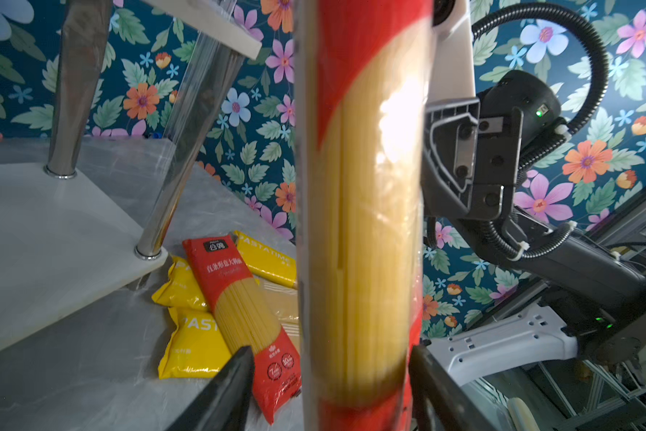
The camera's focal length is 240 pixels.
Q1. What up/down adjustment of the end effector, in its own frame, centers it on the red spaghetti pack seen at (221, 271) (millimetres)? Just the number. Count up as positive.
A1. -164

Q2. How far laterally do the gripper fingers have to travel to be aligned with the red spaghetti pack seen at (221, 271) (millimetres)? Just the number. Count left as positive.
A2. 183

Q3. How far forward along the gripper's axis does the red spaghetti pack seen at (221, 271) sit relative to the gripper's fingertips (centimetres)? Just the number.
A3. 26.7

